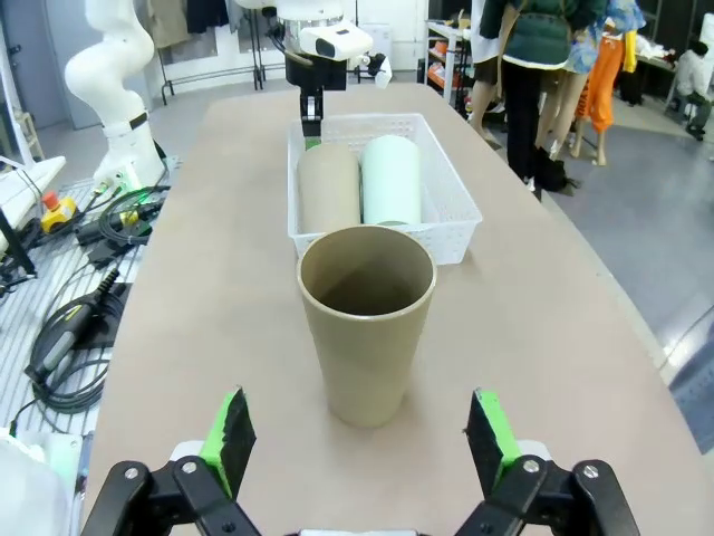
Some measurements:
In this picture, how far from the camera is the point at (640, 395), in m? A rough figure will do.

0.34m

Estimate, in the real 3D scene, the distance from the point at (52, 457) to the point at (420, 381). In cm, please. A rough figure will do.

51cm

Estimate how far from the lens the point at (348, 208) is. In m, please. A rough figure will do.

0.45m

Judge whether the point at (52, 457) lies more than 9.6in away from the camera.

yes

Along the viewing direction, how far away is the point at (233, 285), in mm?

460mm

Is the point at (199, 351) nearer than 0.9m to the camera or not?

yes

